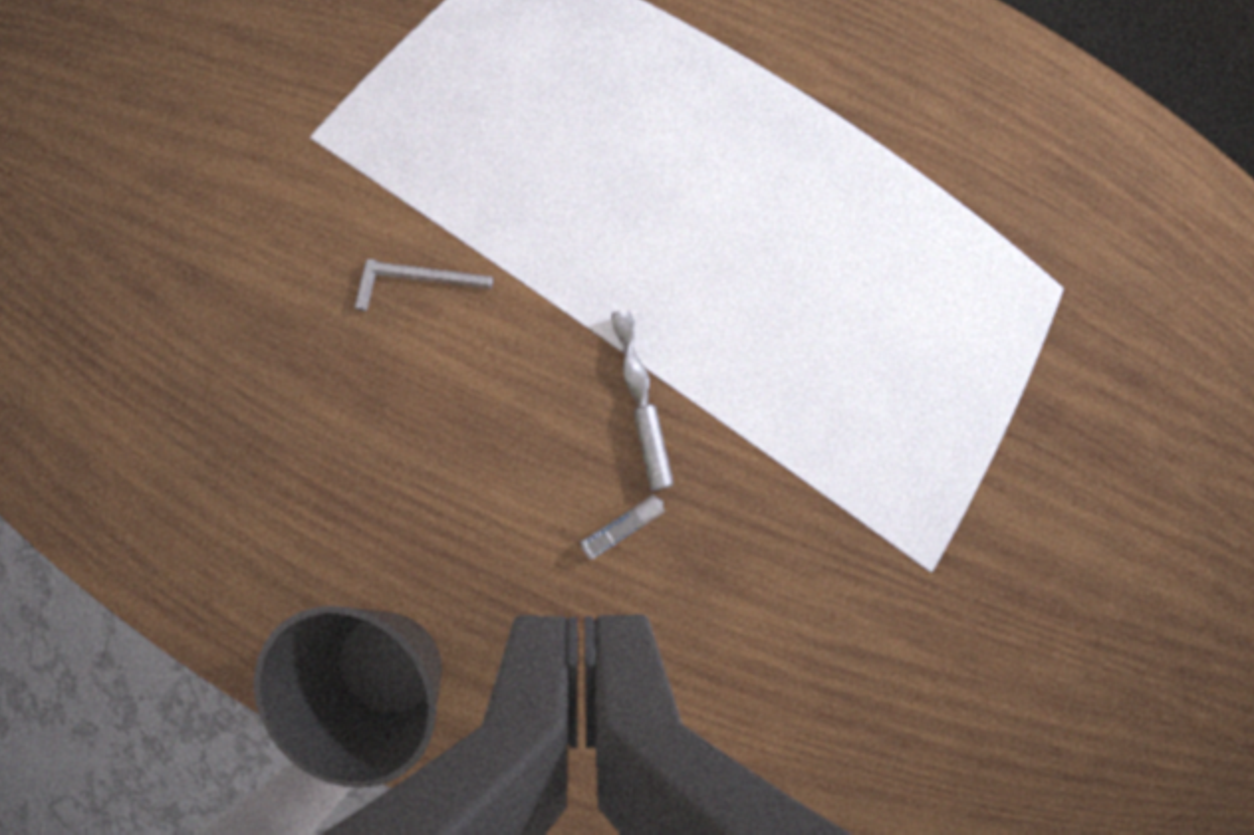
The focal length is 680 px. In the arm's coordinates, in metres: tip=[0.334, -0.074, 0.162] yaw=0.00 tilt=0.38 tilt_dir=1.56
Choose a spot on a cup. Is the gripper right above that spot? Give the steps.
Cup: at (350, 693)
Where the gripper would land: (579, 564)
Offset right in the image ≈ -0.120 m
Offset up in the image ≈ -0.071 m
Image right, in the arm's axes = (cos(yaw), sin(yaw)) = (cos(0.00), sin(0.00)) = (1.000, 0.000)
Image up, in the arm's axes = (-sin(yaw), cos(yaw)) = (0.000, 1.000)
Move = offset right × image right + offset up × image up = -0.120 × (1.000, 0.000) + (-0.071) × (0.000, 1.000) = (-0.120, -0.071) m
Goal = tip + move = (0.334, -0.074) + (-0.120, -0.071) = (0.214, -0.145) m
Length of the move = √((-0.120)² + (-0.071)²) = 0.139 m
Lined up (within 0.02 m)? 0.139 ≥ 0.02, so no
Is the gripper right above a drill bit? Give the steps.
Drill bit: at (645, 409)
Where the gripper would land: (579, 564)
Offset right in the image ≈ 0.033 m
Offset up in the image ≈ 0.077 m
Image right, in the arm's axes = (cos(yaw), sin(yaw)) = (cos(0.00), sin(0.00)) = (1.000, 0.000)
Image up, in the arm's axes = (-sin(yaw), cos(yaw)) = (0.000, 1.000)
Move = offset right × image right + offset up × image up = 0.033 × (1.000, 0.000) + 0.077 × (0.000, 1.000) = (0.033, 0.077) m
Goal = tip + move = (0.334, -0.074) + (0.033, 0.077) = (0.367, 0.003) m
Length of the move = √(0.033² + 0.077²) = 0.084 m
Lined up (within 0.02 m)? 0.084 ≥ 0.02, so no
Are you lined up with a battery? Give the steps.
Battery: at (622, 526)
Where the gripper would land: (579, 564)
Offset right in the image ≈ 0.020 m
Offset up in the image ≈ 0.019 m
Image right, in the arm's axes = (cos(yaw), sin(yaw)) = (cos(0.00), sin(0.00)) = (1.000, 0.000)
Image up, in the arm's axes = (-sin(yaw), cos(yaw)) = (0.000, 1.000)
Move = offset right × image right + offset up × image up = 0.020 × (1.000, 0.000) + 0.019 × (0.000, 1.000) = (0.020, 0.019) m
Goal = tip + move = (0.334, -0.074) + (0.020, 0.019) = (0.354, -0.055) m
Length of the move = √(0.020² + 0.019²) = 0.028 m
Lined up (within 0.02 m)? 0.028 ≥ 0.02, so no
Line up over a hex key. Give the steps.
Hex key: at (413, 274)
Where the gripper would land: (579, 564)
Offset right in the image ≈ -0.088 m
Offset up in the image ≈ 0.152 m
Image right, in the arm's axes = (cos(yaw), sin(yaw)) = (cos(0.00), sin(0.00)) = (1.000, 0.000)
Image up, in the arm's axes = (-sin(yaw), cos(yaw)) = (0.000, 1.000)
Move = offset right × image right + offset up × image up = -0.088 × (1.000, 0.000) + 0.152 × (0.000, 1.000) = (-0.088, 0.152) m
Goal = tip + move = (0.334, -0.074) + (-0.088, 0.152) = (0.246, 0.078) m
Length of the move = √((-0.088)² + 0.152²) = 0.176 m
Lined up already (within 0.02 m)? 0.176 ≥ 0.02, so no
